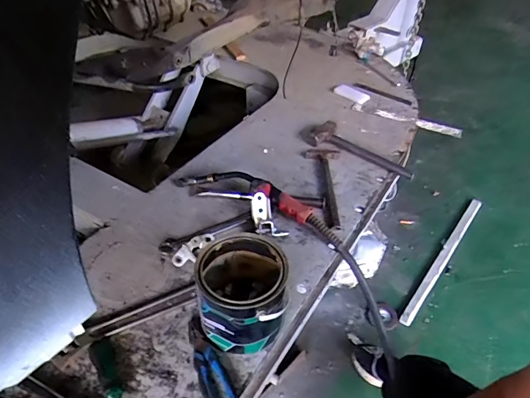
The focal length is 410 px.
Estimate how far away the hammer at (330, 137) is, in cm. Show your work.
Edge pixels: (300, 134), (413, 175)
True span across the view ≈ 35.2 cm
Span in the image = √((413 − 300)² + (175 − 134)²) = 120 px
Distance = focal length × true span / span in the image = 410 × 35.2 / 120 = 120.3 cm
